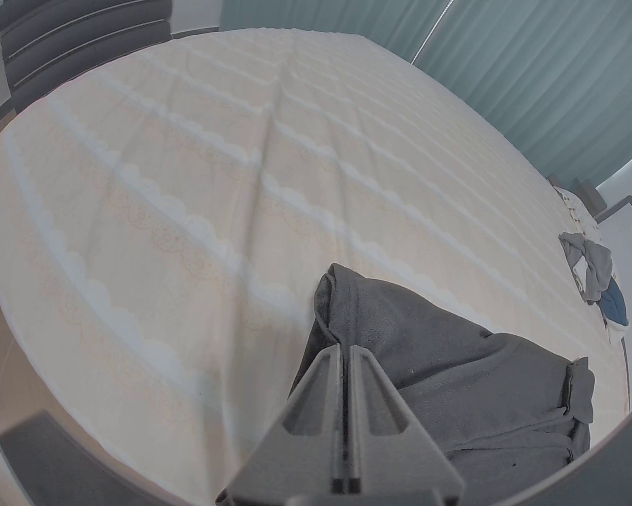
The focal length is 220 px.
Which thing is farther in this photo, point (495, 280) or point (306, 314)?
point (495, 280)

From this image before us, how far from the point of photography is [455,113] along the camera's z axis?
553 mm

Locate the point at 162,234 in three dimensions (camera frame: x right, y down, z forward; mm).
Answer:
(-104, -11, 132)

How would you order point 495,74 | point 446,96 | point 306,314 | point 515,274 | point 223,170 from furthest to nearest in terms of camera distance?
point 495,74
point 446,96
point 515,274
point 223,170
point 306,314

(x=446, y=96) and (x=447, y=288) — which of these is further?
(x=446, y=96)

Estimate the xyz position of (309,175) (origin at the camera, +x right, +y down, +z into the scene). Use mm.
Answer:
(-7, -73, 197)

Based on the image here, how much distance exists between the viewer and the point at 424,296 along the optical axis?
17.6 cm

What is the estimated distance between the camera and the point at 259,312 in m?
0.132

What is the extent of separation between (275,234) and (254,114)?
15.7cm

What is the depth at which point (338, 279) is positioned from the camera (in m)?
0.143

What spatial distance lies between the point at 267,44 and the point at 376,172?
404 mm

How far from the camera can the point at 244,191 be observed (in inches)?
6.54

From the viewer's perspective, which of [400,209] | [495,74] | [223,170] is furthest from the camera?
[495,74]

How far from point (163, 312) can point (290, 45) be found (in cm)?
57.6

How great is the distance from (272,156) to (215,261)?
4.49 inches

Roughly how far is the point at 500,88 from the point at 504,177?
109.0cm

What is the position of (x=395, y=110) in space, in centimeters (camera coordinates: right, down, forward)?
(14.7, -27.4, 34.8)

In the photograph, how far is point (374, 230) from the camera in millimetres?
192

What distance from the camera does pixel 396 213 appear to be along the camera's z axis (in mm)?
211

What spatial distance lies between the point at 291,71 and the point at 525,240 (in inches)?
20.86

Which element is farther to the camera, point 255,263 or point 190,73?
point 190,73

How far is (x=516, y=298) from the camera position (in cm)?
21.7

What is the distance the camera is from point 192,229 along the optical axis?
0.141 metres
